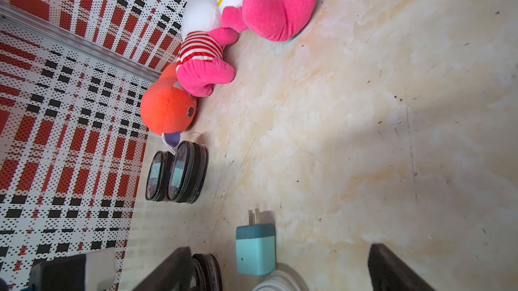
The side of the gripper that the orange toy located at (x=168, y=105) is on is the left.
